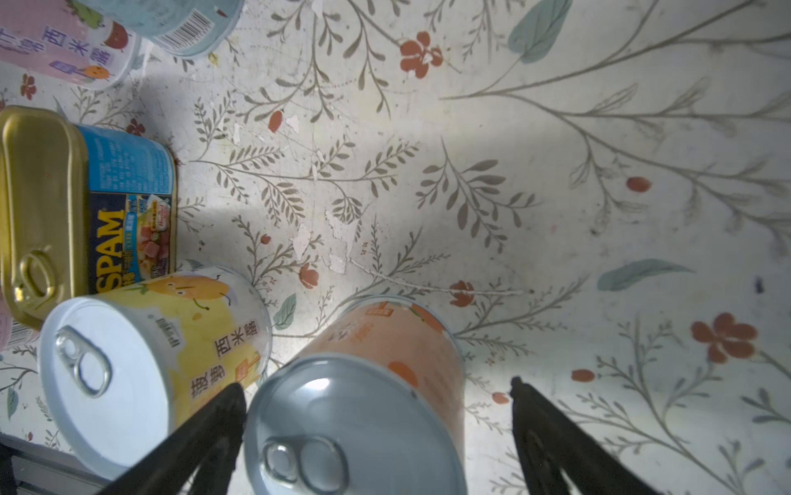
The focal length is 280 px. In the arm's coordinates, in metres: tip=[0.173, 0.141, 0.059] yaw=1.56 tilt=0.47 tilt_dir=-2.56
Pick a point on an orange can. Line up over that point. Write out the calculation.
Orange can: at (385, 342)
Going straight down, the gripper lands at: (377, 399)
Gap right in the image ≈ 0.002 m
Gap up in the image ≈ 0.017 m
Image right, in the arm's axes = (cos(yaw), sin(yaw)) = (cos(1.56), sin(1.56)) = (0.011, 1.000)
Image up, in the arm's axes = (-sin(yaw), cos(yaw)) = (-1.000, 0.011)
Move = gap right × image right + gap up × image up = 0.002 × (0.011, 1.000) + 0.017 × (-1.000, 0.011) = (-0.017, 0.002) m
New position = tip + move = (0.173, 0.141) + (-0.017, 0.002) = (0.156, 0.143) m
Distance to move = √((-0.017)² + 0.002²) = 0.017 m
Already lined up (within 0.02 m)? 0.017 < 0.02, so yes
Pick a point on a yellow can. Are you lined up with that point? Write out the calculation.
Yellow can: at (171, 342)
Going straight down, the gripper lands at: (377, 399)
Gap right in the image ≈ -0.087 m
Gap up in the image ≈ 0.009 m
Image right, in the arm's axes = (cos(yaw), sin(yaw)) = (cos(1.56), sin(1.56)) = (0.011, 1.000)
Image up, in the arm's axes = (-sin(yaw), cos(yaw)) = (-1.000, 0.011)
Move = gap right × image right + gap up × image up = -0.087 × (0.011, 1.000) + 0.009 × (-1.000, 0.011) = (-0.010, -0.087) m
New position = tip + move = (0.173, 0.141) + (-0.010, -0.087) = (0.163, 0.054) m
Distance to move = √((-0.010)² + (-0.087)²) = 0.088 m
Lined up (within 0.02 m)? 0.088 ≥ 0.02, so no
